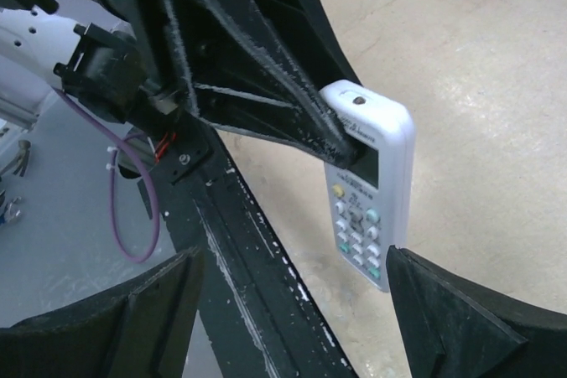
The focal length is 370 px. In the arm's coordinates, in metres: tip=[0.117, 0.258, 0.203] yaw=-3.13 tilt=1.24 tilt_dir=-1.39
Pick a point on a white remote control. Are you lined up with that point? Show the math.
White remote control: pixel (368, 189)
Going straight down, the gripper lands at: (362, 274)
Error right in the image ≈ 0.025 m
Error up in the image ≈ 0.028 m
Image right, in the arm's axes = (cos(yaw), sin(yaw)) = (cos(-3.13), sin(-3.13)) = (-1.000, -0.012)
Image up, in the arm's axes = (-sin(yaw), cos(yaw)) = (0.012, -1.000)
Move = error right * image right + error up * image up = 0.025 * (-1.000, -0.012) + 0.028 * (0.012, -1.000) = (-0.025, -0.028) m
Goal = tip + move = (0.117, 0.258) + (-0.025, -0.028) = (0.092, 0.230) m
Length of the move = sqrt((-0.025)^2 + (-0.028)^2) = 0.038 m
Lined up (within 0.02 m)? 0.038 >= 0.02, so no
